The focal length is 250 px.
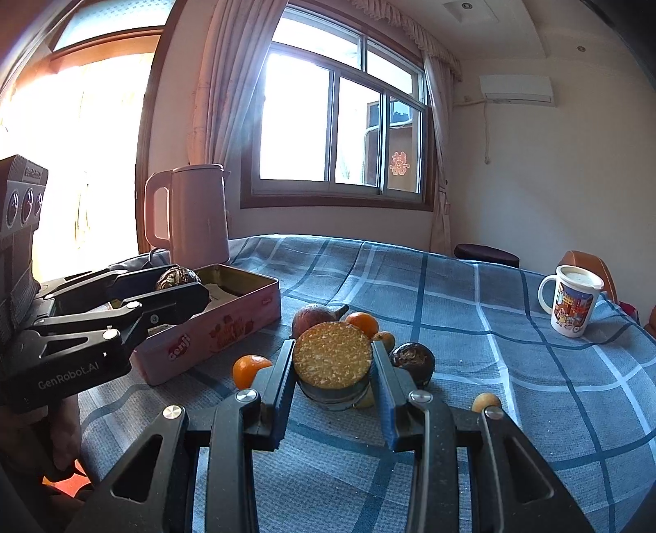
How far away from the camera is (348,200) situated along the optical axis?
162.3cm

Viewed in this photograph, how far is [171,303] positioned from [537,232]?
2.570 m

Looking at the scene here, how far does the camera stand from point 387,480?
11.8 centimetres

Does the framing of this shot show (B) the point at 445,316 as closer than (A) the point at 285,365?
No

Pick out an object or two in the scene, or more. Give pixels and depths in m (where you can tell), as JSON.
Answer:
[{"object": "white printed mug", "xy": [572, 306]}, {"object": "blue checked cloth", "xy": [512, 369], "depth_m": 0.209}, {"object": "tin box", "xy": [213, 328], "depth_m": 0.232}, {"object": "purple fruit", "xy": [315, 317]}, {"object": "halved fruit", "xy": [332, 354], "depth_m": 0.102}, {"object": "small yellow fruit", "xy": [485, 402], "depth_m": 0.155}]

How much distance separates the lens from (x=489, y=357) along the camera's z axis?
0.769 feet

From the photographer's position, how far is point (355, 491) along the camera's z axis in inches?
4.37

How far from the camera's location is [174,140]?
86.9 centimetres

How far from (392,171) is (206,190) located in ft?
6.233

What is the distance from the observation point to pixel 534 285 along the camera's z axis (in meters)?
0.362

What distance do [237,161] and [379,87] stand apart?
53.35 inches

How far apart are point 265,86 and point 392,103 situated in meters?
1.205

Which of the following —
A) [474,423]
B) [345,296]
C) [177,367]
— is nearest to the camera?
[474,423]

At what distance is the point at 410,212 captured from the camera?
2075 millimetres

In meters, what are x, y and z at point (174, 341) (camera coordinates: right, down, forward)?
(-0.142, 0.053, 0.191)

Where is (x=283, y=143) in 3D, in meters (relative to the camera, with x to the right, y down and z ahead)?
(-0.286, -0.824, 1.318)

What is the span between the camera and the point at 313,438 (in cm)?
15.2

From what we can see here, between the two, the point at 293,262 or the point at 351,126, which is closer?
the point at 293,262
